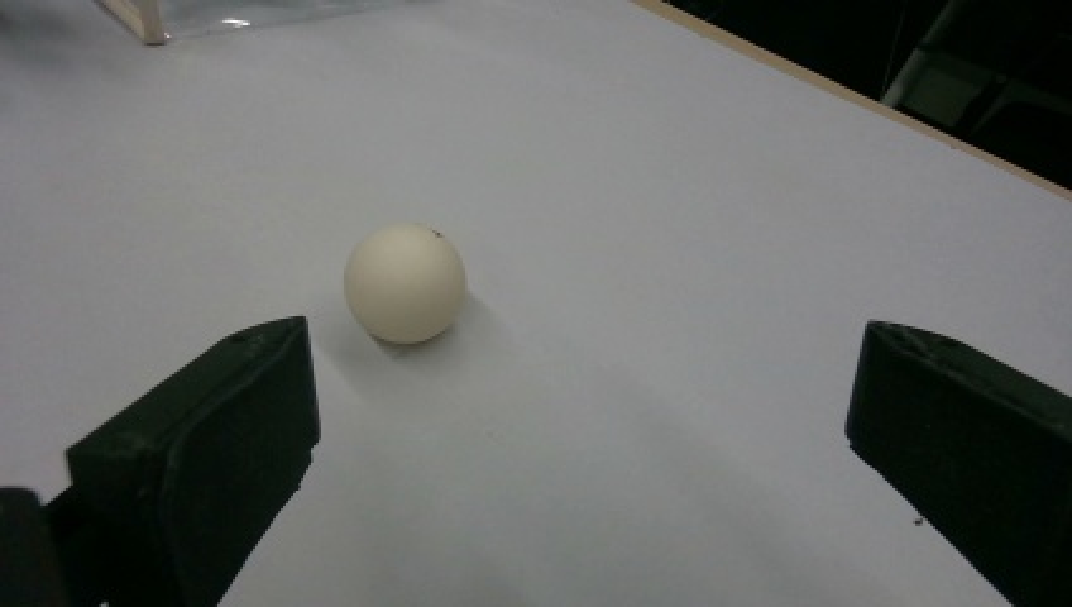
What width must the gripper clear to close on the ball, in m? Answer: Maybe 0.038 m.
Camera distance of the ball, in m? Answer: I'd say 0.167 m.
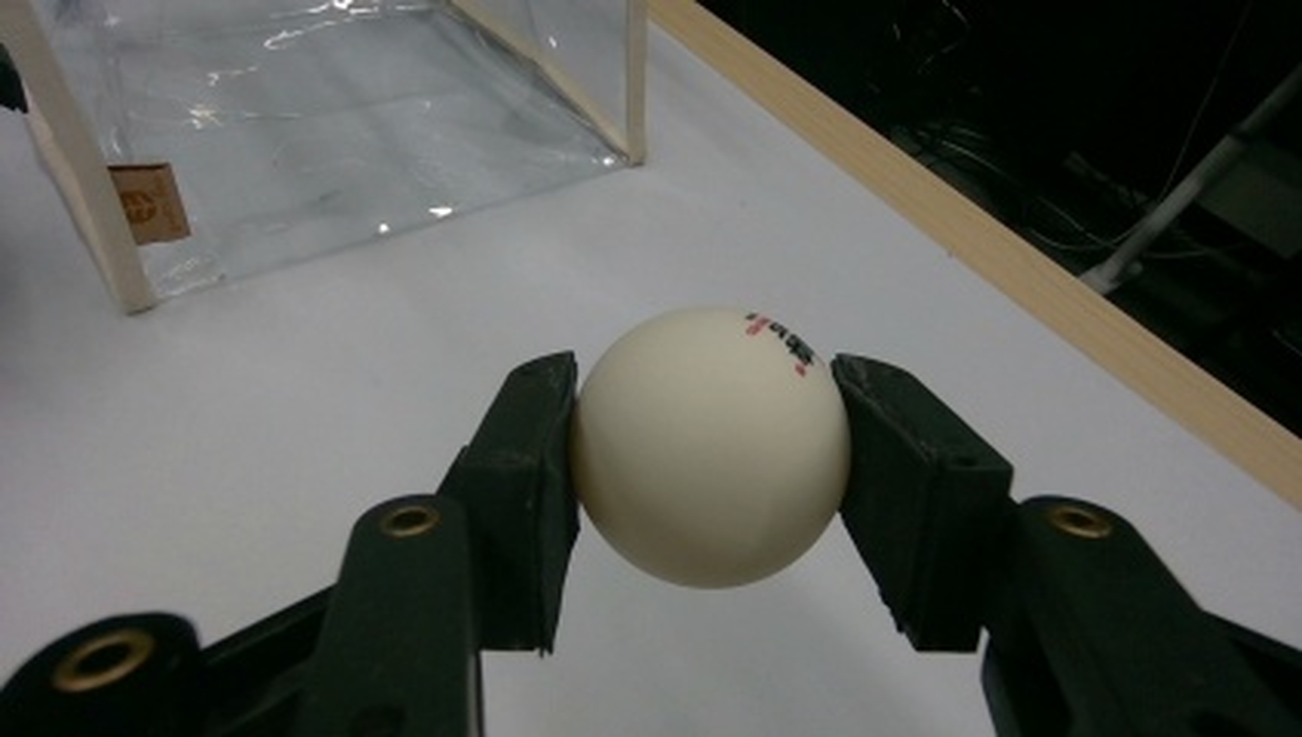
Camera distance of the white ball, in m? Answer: I'd say 0.081 m.
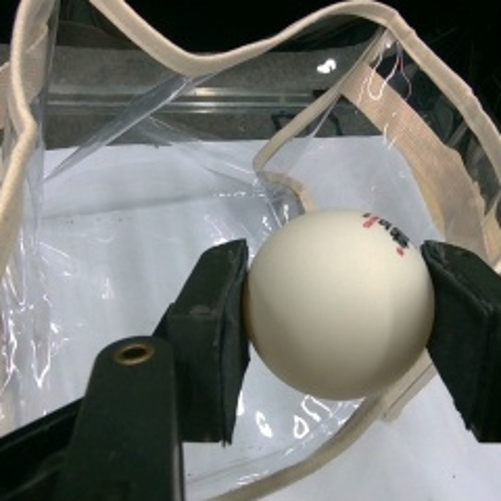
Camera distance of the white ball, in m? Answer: I'd say 0.083 m.
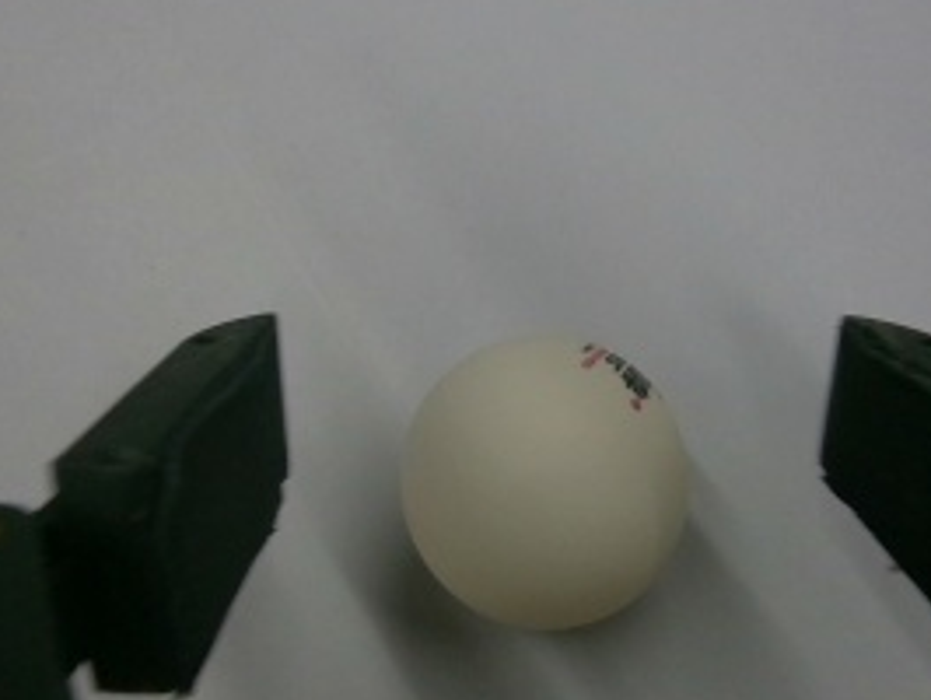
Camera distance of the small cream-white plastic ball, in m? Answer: I'd say 0.092 m.
